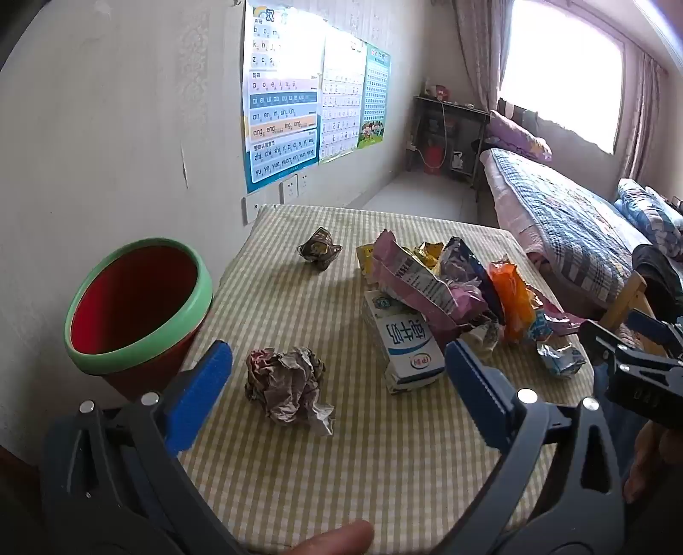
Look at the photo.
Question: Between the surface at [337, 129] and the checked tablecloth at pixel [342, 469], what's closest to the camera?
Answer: The checked tablecloth at pixel [342, 469].

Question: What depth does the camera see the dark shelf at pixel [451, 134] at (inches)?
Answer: Roughly 83.5 inches.

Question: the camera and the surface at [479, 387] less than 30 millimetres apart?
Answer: No.

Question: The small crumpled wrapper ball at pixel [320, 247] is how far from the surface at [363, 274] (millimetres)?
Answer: Roughly 68 millimetres.

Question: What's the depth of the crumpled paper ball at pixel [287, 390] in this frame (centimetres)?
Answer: Roughly 18.6 centimetres.

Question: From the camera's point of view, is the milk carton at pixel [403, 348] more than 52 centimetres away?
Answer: No.

